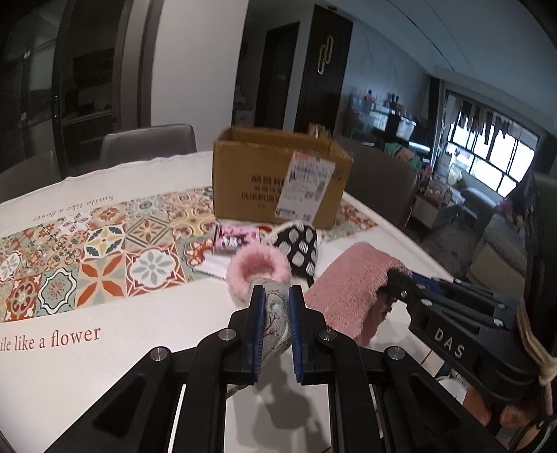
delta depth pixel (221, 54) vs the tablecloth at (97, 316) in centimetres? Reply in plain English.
My estimate is 96.3 centimeters.
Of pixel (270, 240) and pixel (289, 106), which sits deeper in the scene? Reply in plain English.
Pixel (289, 106) is farther.
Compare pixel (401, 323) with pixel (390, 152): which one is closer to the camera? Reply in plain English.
Pixel (401, 323) sits closer.
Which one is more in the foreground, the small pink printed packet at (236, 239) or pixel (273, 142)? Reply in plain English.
the small pink printed packet at (236, 239)
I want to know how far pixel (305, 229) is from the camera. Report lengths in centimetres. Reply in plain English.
Roughly 33.9 centimeters from the viewpoint.
